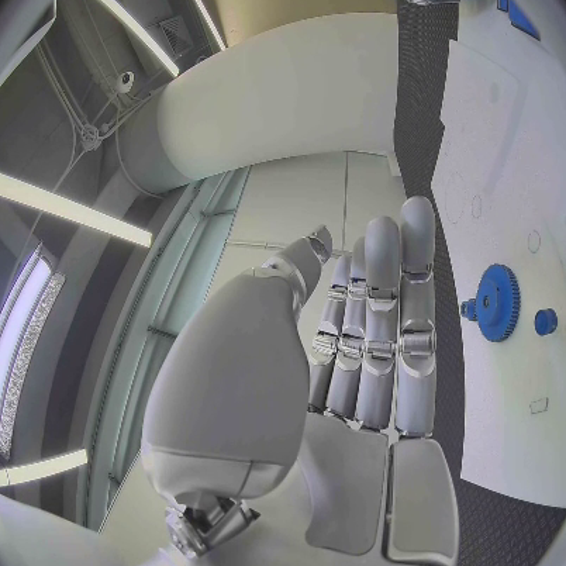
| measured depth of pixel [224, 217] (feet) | 6 |
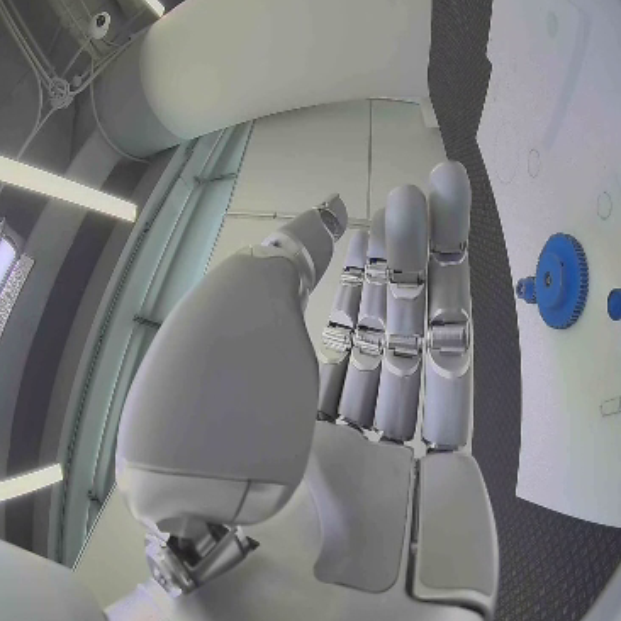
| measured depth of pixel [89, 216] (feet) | 4 |
